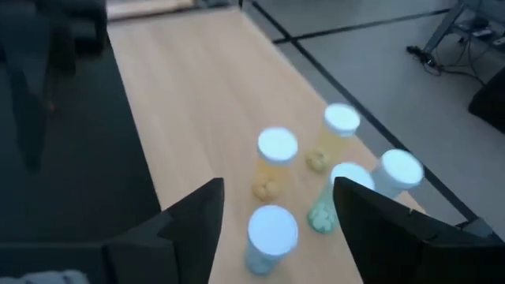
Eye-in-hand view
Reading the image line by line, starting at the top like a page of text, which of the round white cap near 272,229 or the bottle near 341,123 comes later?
The round white cap
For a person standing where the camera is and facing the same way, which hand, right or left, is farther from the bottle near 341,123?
Left
